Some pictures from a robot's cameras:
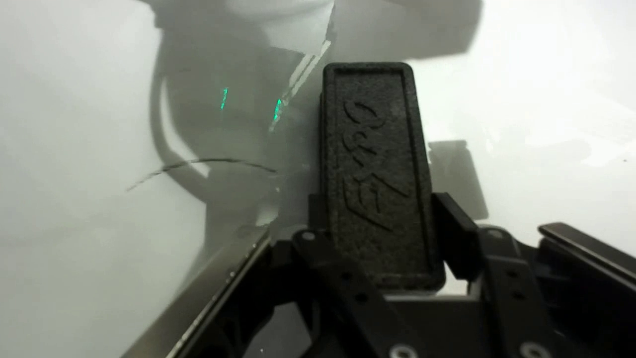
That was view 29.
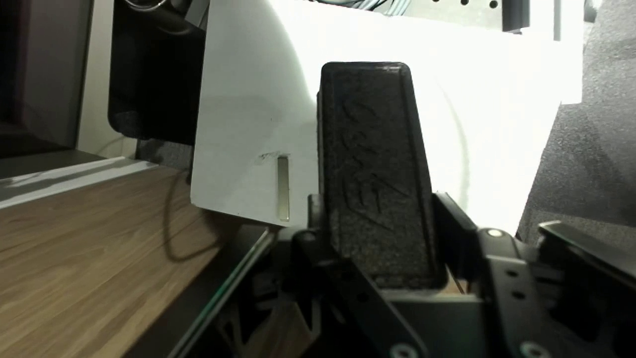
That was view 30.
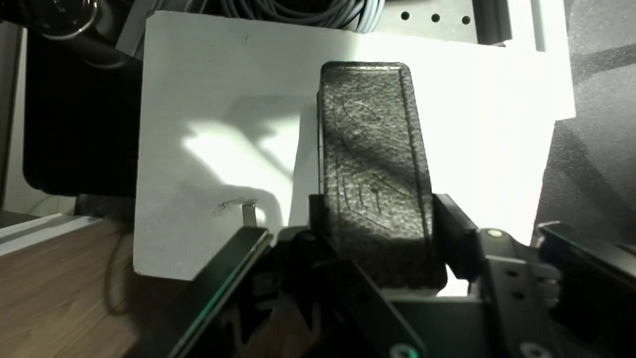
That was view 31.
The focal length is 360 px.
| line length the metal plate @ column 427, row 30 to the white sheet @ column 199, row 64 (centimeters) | 18.5 |
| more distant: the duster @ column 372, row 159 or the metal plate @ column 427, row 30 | metal plate |
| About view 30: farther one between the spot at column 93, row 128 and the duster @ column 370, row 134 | spot at column 93, row 128 |
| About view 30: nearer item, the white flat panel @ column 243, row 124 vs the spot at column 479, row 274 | spot at column 479, row 274 |
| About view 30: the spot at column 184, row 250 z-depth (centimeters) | 69.0 |
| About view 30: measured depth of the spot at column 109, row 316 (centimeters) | 47.1 |
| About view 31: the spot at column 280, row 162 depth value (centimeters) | 28.3 |
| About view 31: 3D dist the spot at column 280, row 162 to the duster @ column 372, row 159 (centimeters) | 13.0 |
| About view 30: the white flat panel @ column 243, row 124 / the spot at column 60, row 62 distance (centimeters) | 116.2 |
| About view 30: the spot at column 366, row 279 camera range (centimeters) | 9.4 |
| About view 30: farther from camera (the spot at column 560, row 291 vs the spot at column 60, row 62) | spot at column 60, row 62 |
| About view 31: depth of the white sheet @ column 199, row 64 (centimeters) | 27.8 |
